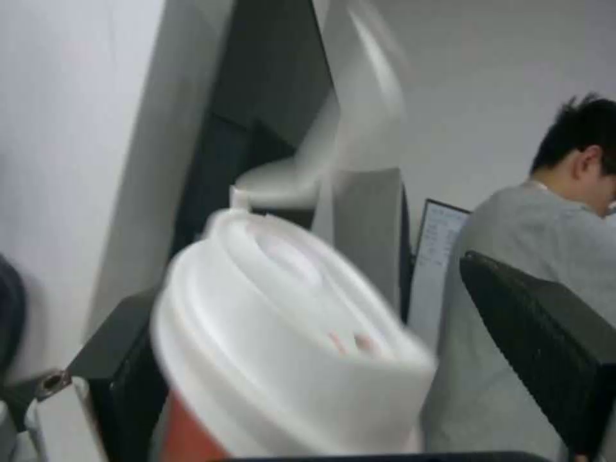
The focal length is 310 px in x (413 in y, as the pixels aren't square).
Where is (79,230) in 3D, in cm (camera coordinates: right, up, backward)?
(-51.6, 1.1, -69.3)

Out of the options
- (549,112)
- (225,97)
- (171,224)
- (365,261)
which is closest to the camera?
(225,97)

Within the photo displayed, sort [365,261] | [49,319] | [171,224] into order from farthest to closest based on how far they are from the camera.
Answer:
1. [365,261]
2. [171,224]
3. [49,319]

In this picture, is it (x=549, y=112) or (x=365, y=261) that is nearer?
(x=365, y=261)

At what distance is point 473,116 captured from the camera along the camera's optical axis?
2383mm

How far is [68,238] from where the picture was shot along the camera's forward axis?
69.9cm

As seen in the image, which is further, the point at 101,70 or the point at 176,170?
the point at 176,170

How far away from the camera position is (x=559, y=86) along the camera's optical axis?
2.214 metres

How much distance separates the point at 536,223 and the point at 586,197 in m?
0.175

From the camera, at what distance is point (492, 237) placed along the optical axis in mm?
758

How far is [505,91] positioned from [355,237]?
1700 millimetres

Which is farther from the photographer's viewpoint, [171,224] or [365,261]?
[365,261]

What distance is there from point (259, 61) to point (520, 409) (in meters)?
0.831

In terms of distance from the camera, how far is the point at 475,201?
7.606 ft

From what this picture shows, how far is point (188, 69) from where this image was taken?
797 mm

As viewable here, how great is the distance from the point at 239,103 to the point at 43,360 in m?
0.615

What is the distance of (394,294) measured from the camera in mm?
1308

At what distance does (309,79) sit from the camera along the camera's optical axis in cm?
100.5

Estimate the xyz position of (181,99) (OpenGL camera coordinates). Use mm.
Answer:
(-331, 264, -798)

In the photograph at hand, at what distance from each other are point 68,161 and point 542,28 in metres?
2.919

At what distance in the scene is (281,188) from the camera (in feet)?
3.222

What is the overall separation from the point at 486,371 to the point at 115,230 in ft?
2.910

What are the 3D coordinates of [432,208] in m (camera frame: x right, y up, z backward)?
(0.898, 0.159, -2.322)
